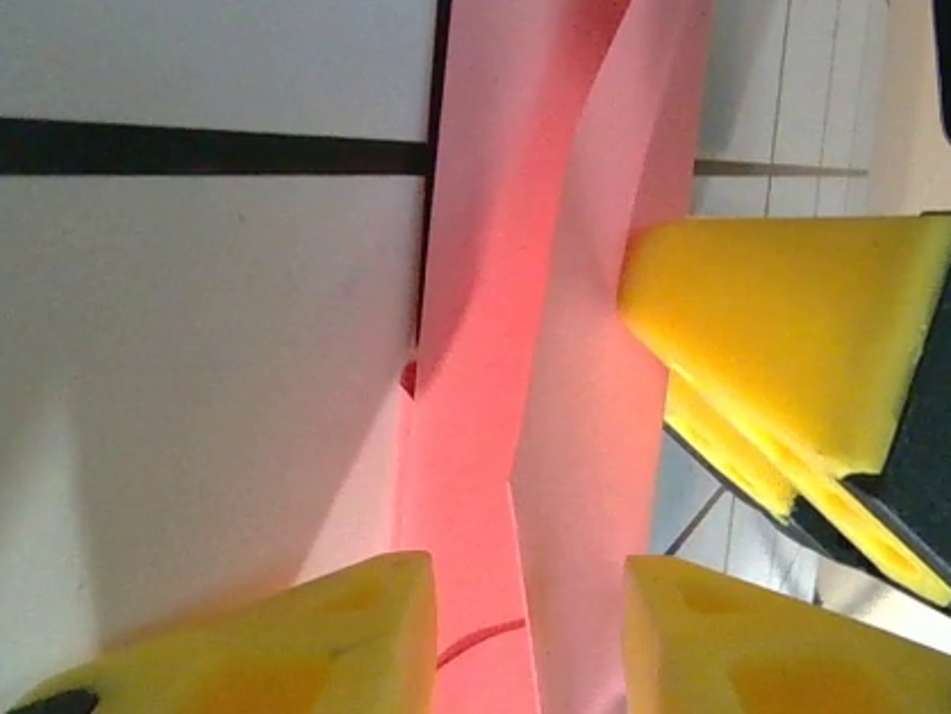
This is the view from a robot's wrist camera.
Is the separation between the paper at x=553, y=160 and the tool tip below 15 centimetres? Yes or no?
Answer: Yes.
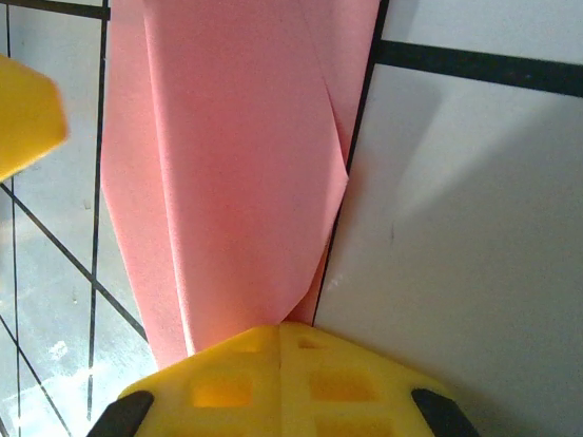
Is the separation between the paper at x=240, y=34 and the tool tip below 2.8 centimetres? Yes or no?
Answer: No.
